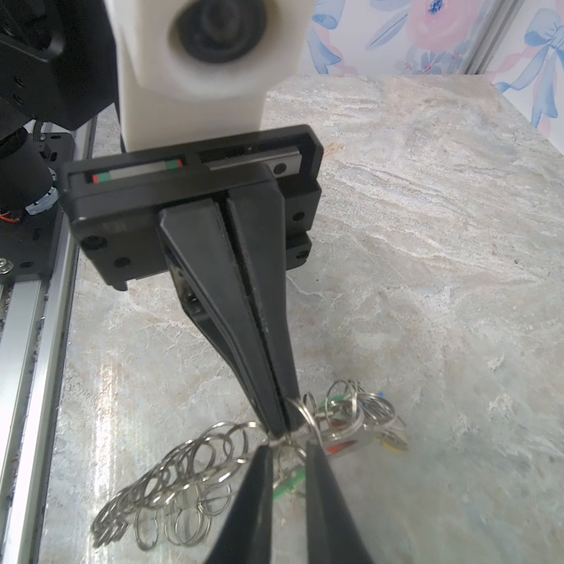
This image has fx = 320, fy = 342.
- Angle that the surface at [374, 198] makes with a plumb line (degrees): 90
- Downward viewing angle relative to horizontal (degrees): 56
